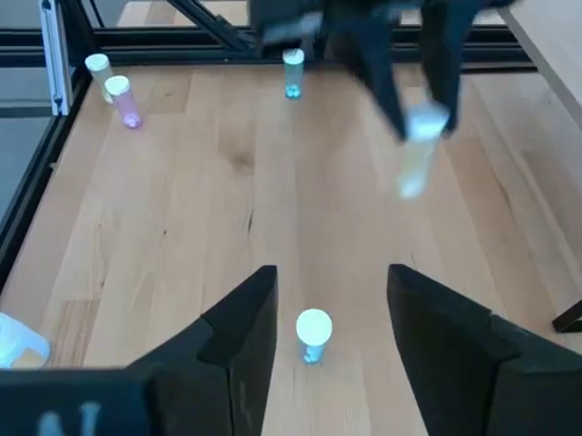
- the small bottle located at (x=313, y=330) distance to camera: 11.5 inches
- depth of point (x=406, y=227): 16.3 inches
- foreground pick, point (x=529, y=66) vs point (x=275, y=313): Point (x=275, y=313)
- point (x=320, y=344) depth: 11.4 inches
